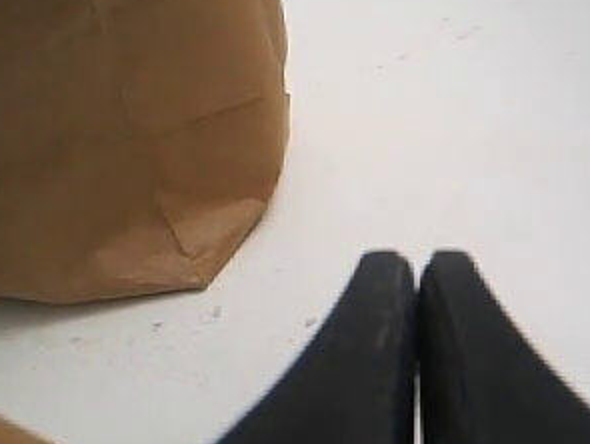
Point (537, 415) appears at a camera distance of 79 millimetres.
From the viewpoint of this photo, point (5, 431) is 326 millimetres away.
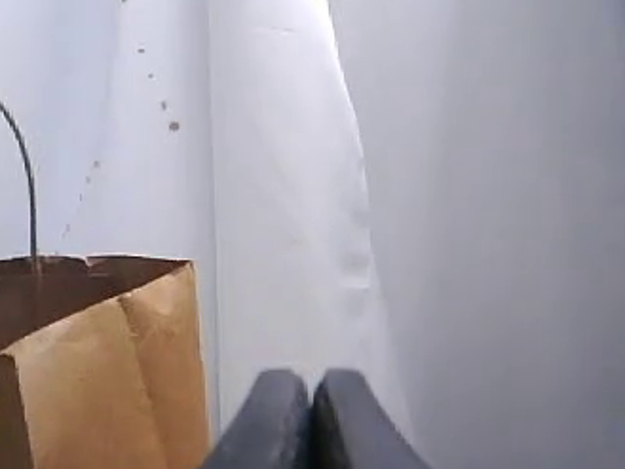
Point (616, 344) appears at a camera distance of 881 millimetres.
From the viewpoint of this photo, point (179, 141) is 798 millimetres away.
